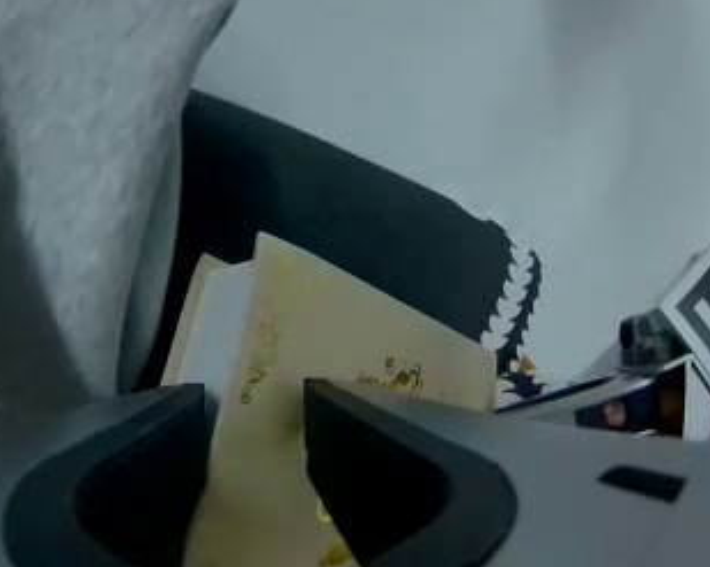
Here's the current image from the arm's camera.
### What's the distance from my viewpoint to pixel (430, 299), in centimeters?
Approximately 30.7 cm.

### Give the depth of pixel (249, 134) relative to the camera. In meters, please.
Approximately 0.214 m.

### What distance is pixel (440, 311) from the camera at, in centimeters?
Approximately 31.4 cm.

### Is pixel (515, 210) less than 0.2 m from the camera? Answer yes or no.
No.

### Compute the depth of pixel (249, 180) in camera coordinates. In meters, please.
Approximately 0.218 m.

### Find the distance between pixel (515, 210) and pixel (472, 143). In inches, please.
Approximately 4.1 in.

